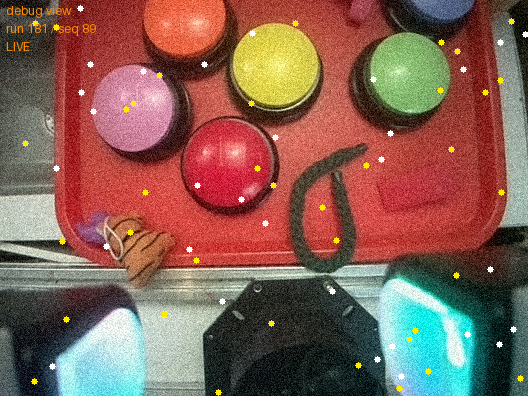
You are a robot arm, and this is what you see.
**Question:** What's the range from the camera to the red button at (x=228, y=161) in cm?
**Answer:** 26.2 cm

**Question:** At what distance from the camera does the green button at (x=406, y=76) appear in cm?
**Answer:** 25.9 cm

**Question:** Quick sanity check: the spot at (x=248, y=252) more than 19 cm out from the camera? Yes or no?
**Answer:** yes

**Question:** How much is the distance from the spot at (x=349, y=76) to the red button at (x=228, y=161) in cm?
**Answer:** 14.2 cm

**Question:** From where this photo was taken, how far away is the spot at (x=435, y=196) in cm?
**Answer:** 28.3 cm

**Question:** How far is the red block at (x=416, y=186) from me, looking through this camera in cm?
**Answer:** 28.4 cm

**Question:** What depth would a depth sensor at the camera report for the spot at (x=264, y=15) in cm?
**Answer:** 29.6 cm

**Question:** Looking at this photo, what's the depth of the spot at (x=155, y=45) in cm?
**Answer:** 26.2 cm

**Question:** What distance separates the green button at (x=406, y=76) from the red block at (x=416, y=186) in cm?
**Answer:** 9.7 cm

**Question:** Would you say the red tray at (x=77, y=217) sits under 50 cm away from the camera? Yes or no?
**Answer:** yes

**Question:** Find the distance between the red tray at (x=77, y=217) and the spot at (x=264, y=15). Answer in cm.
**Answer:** 25.7 cm

